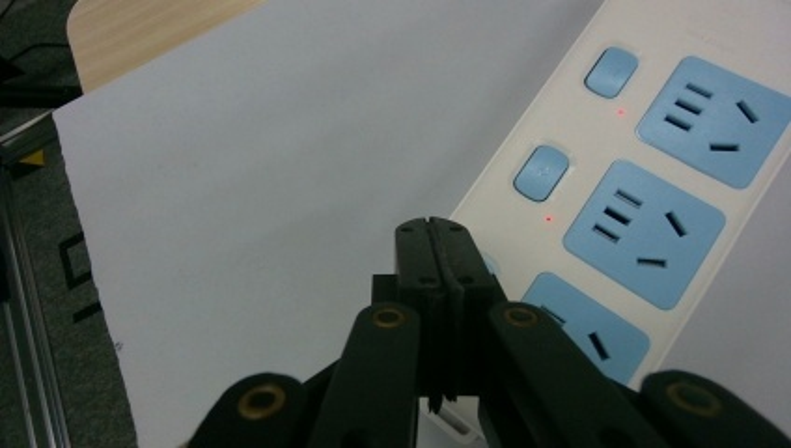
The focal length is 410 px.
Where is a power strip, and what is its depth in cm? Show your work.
Position in the image: (642, 157)
Endpoints: (549, 81), (745, 221)
Size in pixels = √((745 − 549)² + (221 − 81)²) = 241 px
Physical size ≈ 6.9 cm
Distance from the camera = focal length × physical size / size in pixels = 410 × 6.9 / 241 = 11.7 cm
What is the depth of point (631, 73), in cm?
12.9
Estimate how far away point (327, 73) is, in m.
0.18
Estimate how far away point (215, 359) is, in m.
0.15
